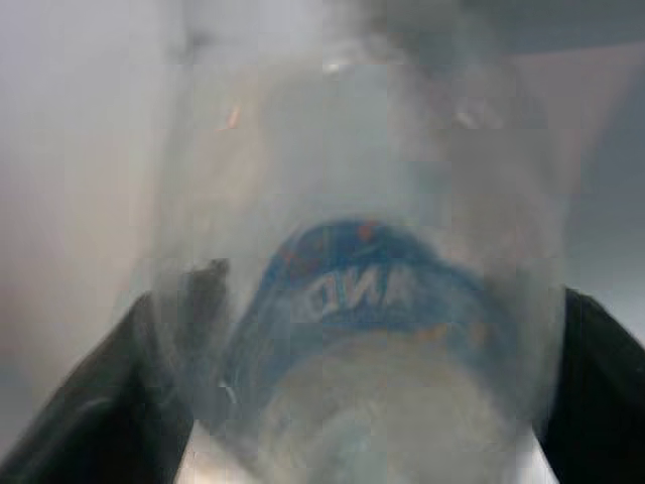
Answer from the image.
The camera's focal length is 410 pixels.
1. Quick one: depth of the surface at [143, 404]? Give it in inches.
~2.6 inches
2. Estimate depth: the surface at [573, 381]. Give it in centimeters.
~7.0 centimeters
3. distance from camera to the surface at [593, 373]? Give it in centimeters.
~6.6 centimeters
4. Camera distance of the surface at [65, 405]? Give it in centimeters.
~6.0 centimeters
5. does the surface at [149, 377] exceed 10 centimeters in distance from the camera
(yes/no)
no
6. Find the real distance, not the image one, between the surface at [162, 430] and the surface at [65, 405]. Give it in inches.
~0.7 inches
